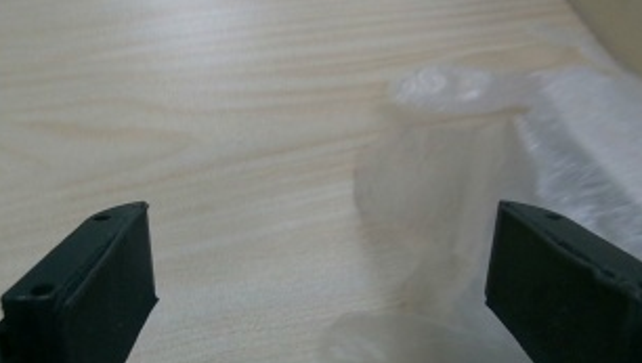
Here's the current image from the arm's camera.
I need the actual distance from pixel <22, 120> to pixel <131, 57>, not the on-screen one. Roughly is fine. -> It comes to 2 inches.
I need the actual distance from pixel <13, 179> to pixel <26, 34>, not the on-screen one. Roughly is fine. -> It comes to 3 inches.
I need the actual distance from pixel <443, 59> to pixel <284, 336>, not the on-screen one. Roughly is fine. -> It comes to 6 inches.
